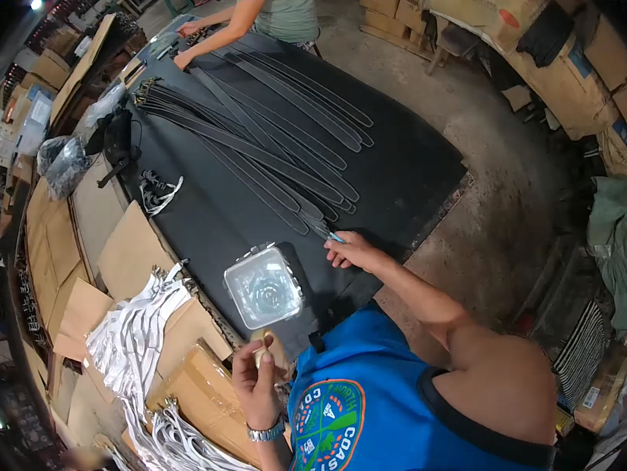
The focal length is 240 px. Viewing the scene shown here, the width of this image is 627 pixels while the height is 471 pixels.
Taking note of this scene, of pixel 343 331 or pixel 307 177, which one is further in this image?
pixel 307 177

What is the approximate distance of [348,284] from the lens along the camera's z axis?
56.4 cm

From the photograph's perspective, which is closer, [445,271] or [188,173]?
[188,173]

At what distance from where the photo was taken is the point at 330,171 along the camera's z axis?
58.9cm

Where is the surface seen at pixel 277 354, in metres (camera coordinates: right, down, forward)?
(-0.064, 0.212, 0.391)

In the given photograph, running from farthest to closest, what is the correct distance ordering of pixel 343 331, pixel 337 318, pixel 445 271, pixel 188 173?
pixel 445 271
pixel 188 173
pixel 337 318
pixel 343 331

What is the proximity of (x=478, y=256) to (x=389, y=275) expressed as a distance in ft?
3.789

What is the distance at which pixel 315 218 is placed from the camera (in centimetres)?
57.4

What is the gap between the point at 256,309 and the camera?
1.815ft

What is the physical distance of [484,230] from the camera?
124.0 centimetres

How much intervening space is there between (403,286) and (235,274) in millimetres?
393

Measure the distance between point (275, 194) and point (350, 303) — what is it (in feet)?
1.068

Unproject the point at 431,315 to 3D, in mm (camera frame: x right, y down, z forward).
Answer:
(212, 141, 378)

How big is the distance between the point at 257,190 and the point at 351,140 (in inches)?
10.88

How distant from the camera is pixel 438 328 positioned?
0.367 m

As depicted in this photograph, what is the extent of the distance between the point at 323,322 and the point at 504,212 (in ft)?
4.722

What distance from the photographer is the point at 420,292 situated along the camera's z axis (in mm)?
406

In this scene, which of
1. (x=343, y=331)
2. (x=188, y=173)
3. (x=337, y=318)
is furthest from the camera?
(x=188, y=173)

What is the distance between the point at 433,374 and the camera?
214 mm

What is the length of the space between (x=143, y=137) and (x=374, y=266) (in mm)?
941

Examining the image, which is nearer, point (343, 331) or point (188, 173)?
point (343, 331)

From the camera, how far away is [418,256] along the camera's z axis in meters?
1.294

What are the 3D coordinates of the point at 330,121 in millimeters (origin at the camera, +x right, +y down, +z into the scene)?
(46, -310, 599)
